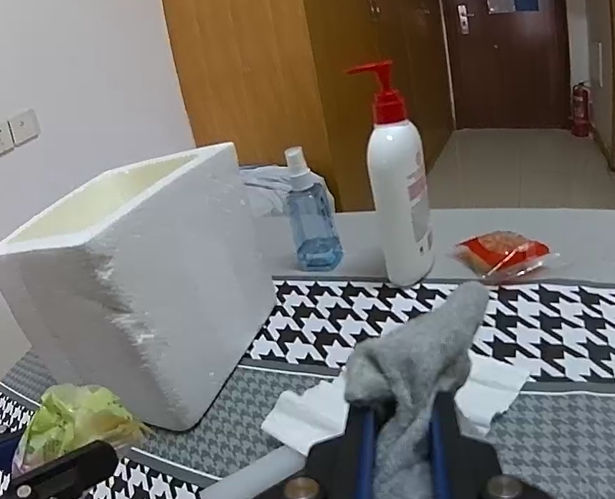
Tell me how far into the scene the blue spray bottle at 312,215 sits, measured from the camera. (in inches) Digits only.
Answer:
16.7
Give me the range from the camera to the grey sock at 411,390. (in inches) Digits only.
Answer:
4.0
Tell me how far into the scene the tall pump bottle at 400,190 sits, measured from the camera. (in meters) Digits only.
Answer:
0.340
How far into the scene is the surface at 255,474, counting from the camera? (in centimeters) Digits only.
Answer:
23.4
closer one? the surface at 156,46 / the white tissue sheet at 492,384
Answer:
white tissue sheet at 492,384
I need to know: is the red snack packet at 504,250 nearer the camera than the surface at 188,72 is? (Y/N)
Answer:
Y
